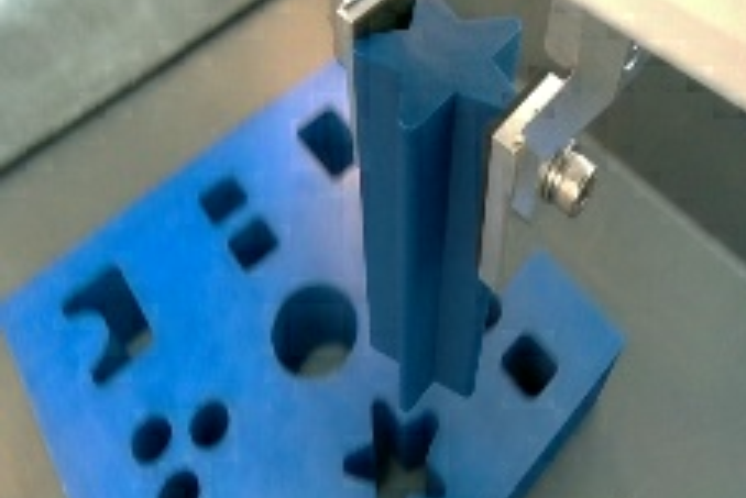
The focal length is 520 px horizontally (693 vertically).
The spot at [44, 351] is 50 mm above the tabletop.
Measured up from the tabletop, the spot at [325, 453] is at 50 mm.
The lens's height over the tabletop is 270 mm.
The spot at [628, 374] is 0 mm above the tabletop.
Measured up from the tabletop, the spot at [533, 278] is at 50 mm.
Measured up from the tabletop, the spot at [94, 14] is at 35 mm.
